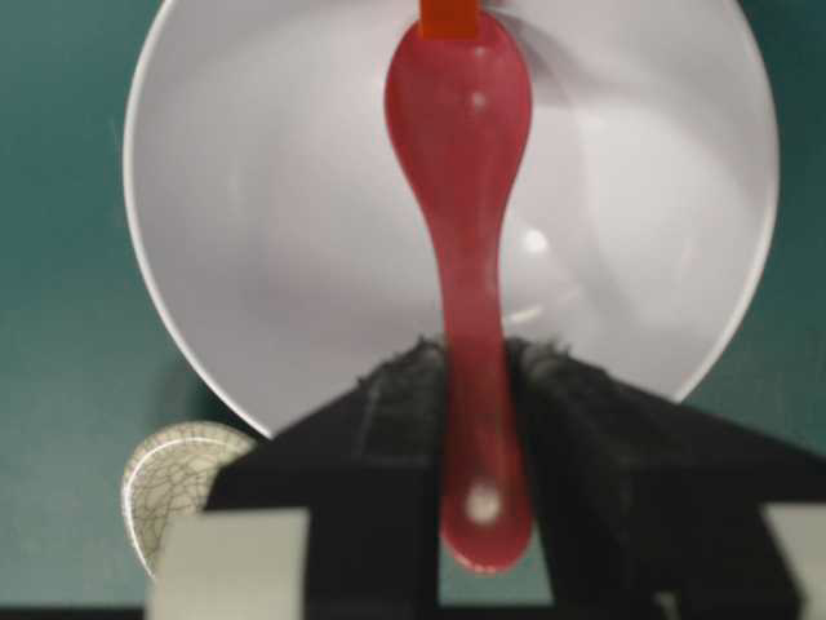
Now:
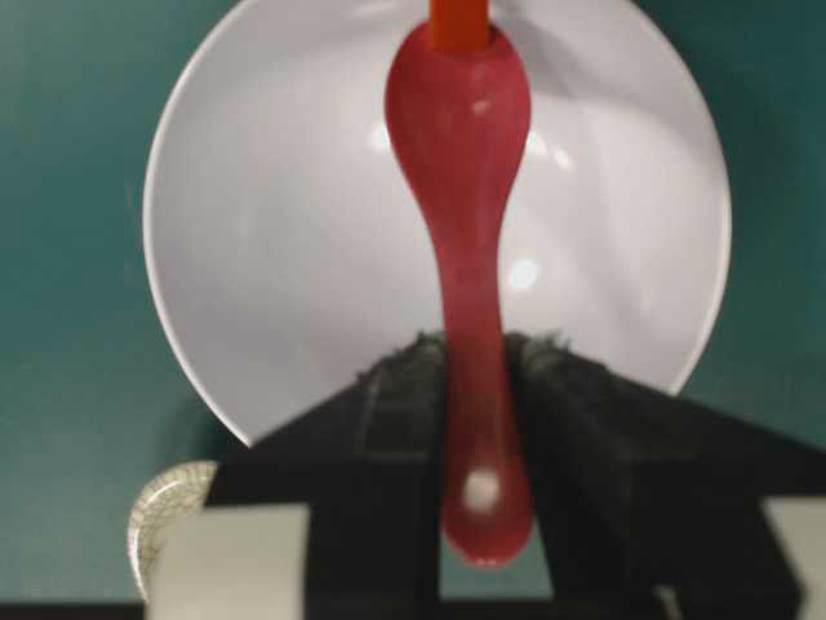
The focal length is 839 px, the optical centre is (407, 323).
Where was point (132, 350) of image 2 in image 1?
[119, 305]
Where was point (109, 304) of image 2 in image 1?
[92, 255]
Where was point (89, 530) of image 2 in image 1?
[81, 489]
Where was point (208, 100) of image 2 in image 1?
[191, 39]
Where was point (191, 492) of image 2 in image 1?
[187, 453]
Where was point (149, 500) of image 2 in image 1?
[142, 460]
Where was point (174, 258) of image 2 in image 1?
[159, 216]
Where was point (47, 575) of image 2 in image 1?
[39, 533]
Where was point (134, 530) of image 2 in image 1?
[128, 490]
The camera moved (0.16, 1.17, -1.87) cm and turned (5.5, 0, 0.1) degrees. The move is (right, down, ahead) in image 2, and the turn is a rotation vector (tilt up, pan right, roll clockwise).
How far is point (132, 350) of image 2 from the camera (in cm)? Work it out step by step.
Same point in image 1: (119, 305)
Lens distortion: small
With the camera's turn undone = (119, 305) rotated by (-5.5, 0, -0.1) degrees = (118, 386)
Disparity in y = 386 - 350 = 36 px
Pixels from centre = 386 - 323 = 63 px
Depth = (focal length · move down - pixels from centre · move ahead) / disparity = (839 · 1.17 - 63 · (-1.87)) / 36 = (981.63 - (-117.81)) / 36 = 1099.44 / 36 = 30.5 cm
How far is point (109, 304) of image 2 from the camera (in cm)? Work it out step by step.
Same point in image 1: (92, 255)
Lens distortion: small
With the camera's turn undone = (92, 255) rotated by (-5.5, 0, -0.1) degrees = (93, 336)
Disparity in y = 336 - 304 = 32 px
Pixels from centre = 336 - 323 = 13 px
Depth = (focal length · move down - pixels from centre · move ahead) / disparity = (839 · 1.17 - 13 · (-1.87)) / 32 = (981.63 - (-24.31)) / 32 = 1005.94 / 32 = 31.4 cm
